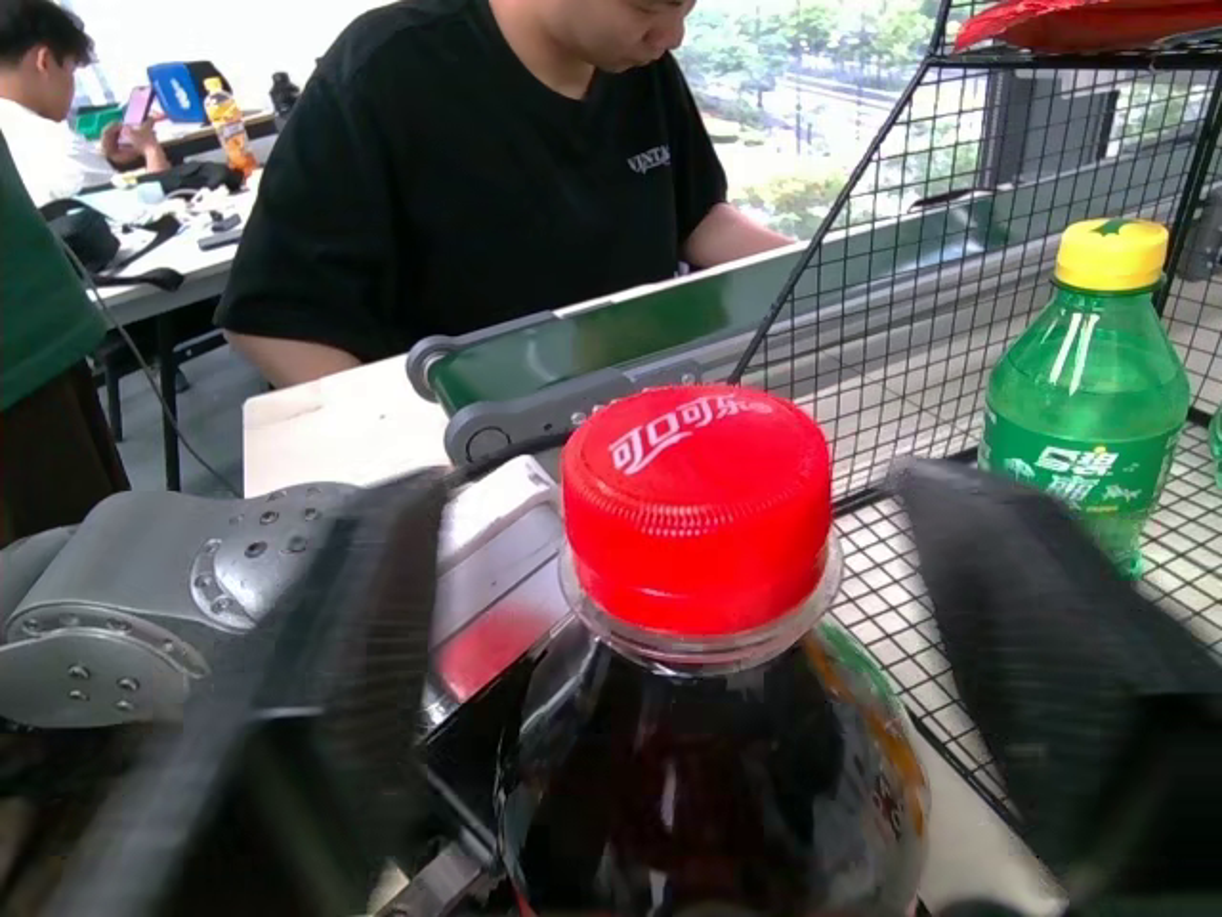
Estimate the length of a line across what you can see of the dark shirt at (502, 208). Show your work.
Actual size ≈ 45.3 cm
Edges: (280, 141), (678, 262)
Size in pixels = √((678 - 280)² + (262 - 141)²) = 416 px
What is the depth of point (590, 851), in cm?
9.1
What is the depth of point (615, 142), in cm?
79.5
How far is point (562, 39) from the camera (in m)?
0.672
